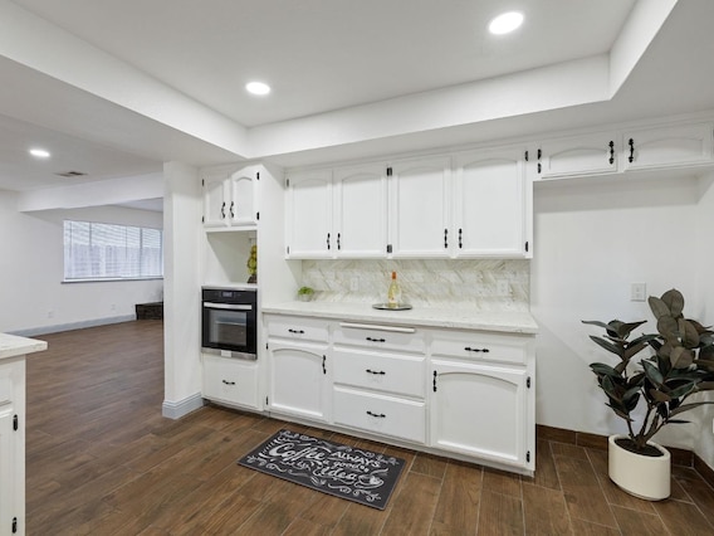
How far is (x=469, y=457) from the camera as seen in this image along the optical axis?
2.39 m

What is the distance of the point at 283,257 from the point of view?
10.7ft

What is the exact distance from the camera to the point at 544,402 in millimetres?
2750

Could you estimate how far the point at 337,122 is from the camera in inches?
104

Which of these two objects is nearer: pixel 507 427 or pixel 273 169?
pixel 507 427

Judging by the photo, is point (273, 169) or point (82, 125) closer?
point (82, 125)

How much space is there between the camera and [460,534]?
1786mm

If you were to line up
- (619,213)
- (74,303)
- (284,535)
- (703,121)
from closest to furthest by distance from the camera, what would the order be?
(284,535) < (703,121) < (619,213) < (74,303)

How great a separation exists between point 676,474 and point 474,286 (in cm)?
167

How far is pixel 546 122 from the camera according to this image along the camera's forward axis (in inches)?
91.4

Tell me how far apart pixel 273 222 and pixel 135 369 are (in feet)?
9.48

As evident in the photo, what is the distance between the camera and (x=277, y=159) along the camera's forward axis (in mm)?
2977

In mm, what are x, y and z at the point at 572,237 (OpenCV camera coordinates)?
(1581, -227, 2695)

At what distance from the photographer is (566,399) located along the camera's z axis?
2701 mm

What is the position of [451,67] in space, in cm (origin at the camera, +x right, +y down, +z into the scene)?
(56, -119, 214)

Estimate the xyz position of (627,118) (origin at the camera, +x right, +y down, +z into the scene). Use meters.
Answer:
(1.68, -0.92, 2.29)

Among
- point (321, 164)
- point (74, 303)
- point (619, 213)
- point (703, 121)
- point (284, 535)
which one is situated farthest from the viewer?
point (74, 303)

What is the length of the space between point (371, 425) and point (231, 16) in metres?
2.62

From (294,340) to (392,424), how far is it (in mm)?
987

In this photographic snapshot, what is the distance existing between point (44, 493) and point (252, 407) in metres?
1.38

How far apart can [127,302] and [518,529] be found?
818 cm

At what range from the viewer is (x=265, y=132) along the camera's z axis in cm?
291

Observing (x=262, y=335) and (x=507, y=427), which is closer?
(x=507, y=427)
